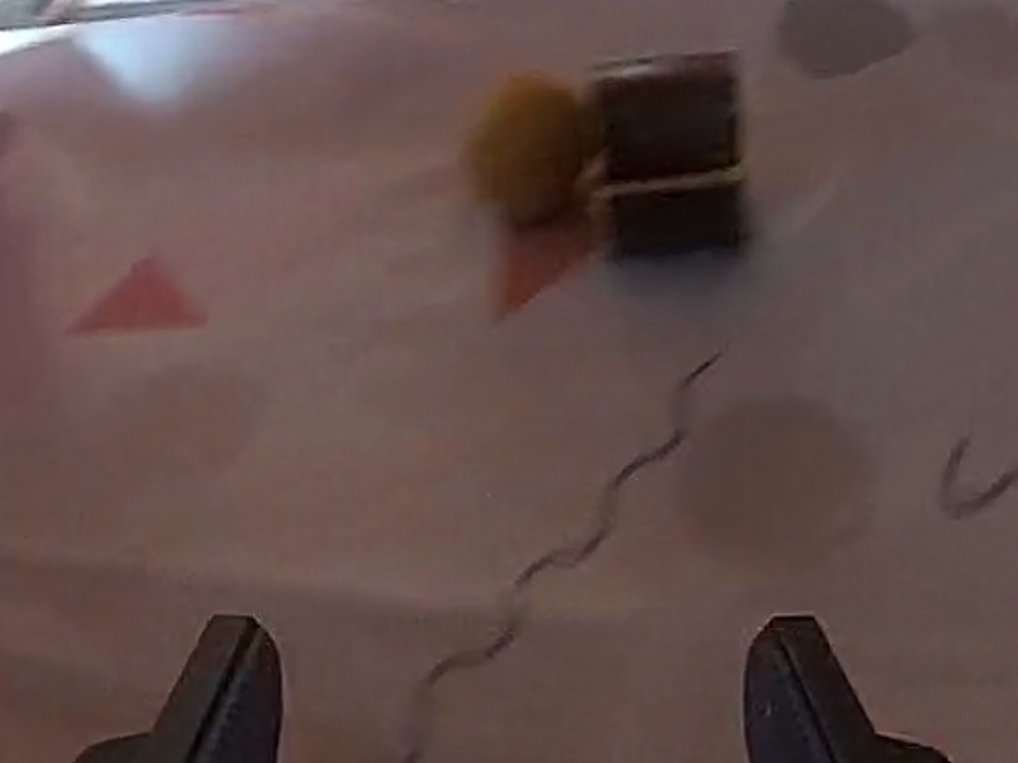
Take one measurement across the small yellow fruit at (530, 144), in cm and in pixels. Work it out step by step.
True size ≈ 3.1 cm
Opposite edges: (512, 233), (545, 75)
Size in the image = √((545 − 512)² + (233 − 75)²) = 161 px
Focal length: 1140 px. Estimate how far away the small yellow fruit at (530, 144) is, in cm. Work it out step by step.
Distance from the camera = focal length × true size ÷ size in the image = 1140 × 3.1 ÷ 161 = 22.0 cm
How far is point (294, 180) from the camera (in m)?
0.243
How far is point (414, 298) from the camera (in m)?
0.211
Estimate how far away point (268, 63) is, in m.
0.269
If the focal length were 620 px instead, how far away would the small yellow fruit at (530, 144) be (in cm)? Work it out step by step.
Distance from the camera = focal length × true size ÷ size in the image = 620 × 3.1 ÷ 161 = 11.9 cm
